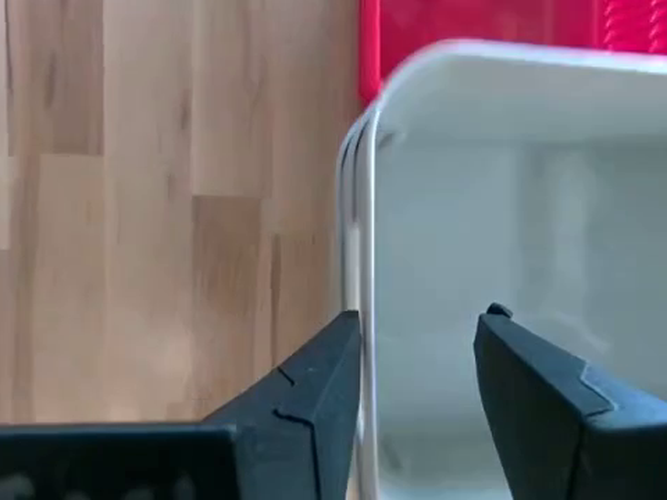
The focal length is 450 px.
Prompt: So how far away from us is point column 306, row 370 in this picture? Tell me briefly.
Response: Approximately 7.3 centimeters.

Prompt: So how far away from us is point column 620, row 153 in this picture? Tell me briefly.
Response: Approximately 26.9 centimeters.

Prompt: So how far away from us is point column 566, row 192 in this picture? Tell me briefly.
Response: Approximately 27.1 centimeters.

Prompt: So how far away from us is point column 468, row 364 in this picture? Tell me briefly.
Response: Approximately 27.3 centimeters.

